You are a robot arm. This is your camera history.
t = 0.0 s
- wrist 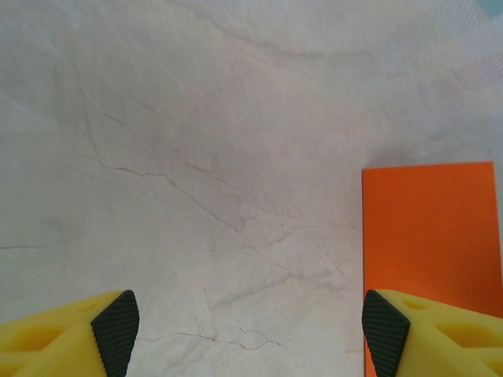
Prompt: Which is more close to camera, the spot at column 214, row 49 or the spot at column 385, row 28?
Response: The spot at column 214, row 49.

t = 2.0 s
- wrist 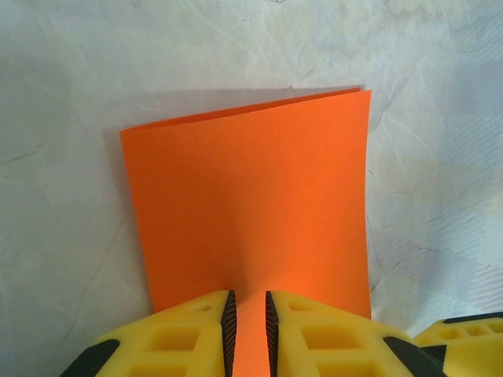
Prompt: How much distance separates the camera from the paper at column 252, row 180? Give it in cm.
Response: 8.9 centimetres.

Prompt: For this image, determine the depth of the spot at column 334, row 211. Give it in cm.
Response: 11.8 centimetres.

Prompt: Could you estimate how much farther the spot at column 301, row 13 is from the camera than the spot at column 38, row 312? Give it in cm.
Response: 3.0 centimetres.

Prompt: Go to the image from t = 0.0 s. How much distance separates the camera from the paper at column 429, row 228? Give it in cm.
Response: 24.1 centimetres.

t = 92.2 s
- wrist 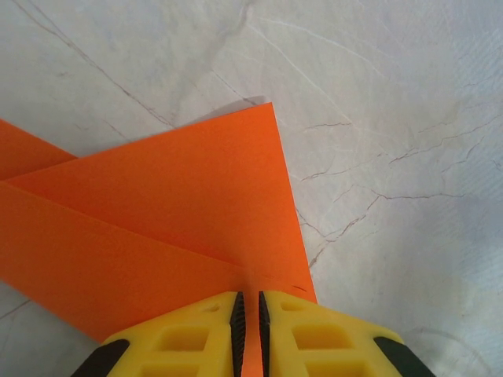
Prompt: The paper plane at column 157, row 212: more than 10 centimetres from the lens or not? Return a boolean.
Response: False

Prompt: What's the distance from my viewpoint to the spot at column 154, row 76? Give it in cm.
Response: 7.4 centimetres.

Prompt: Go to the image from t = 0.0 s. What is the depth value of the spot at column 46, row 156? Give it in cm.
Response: 15.2 centimetres.

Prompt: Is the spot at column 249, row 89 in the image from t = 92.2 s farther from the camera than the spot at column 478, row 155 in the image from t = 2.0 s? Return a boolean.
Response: False

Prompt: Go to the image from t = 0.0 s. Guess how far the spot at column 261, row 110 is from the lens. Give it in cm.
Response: 22.8 centimetres.

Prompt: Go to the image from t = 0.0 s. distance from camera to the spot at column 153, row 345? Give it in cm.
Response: 16.7 centimetres.

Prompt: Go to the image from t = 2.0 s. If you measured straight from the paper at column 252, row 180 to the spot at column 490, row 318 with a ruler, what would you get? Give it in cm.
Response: 16.2 centimetres.

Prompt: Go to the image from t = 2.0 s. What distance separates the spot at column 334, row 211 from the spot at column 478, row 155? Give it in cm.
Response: 17.5 centimetres.

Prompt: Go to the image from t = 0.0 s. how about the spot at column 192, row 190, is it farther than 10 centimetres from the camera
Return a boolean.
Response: True

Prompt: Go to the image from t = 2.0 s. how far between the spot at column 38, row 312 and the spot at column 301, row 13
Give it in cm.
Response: 10.2 centimetres.

